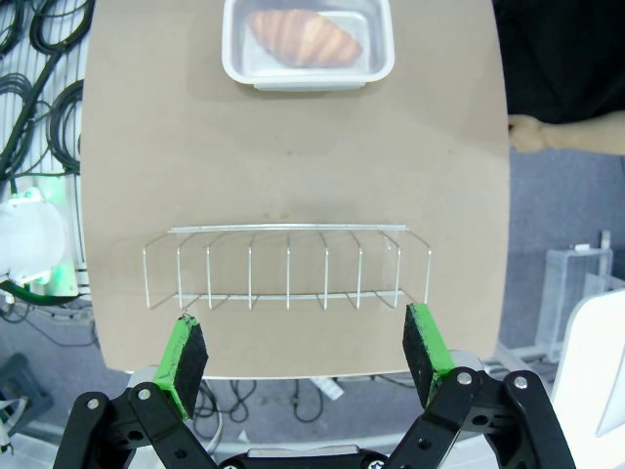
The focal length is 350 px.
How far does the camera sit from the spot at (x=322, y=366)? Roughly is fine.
454 mm

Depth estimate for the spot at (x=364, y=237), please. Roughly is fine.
441 mm

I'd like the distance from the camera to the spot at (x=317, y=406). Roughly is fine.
1552 mm

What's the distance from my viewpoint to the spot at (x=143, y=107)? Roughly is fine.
423 mm

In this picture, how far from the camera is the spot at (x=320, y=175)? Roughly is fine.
434 mm

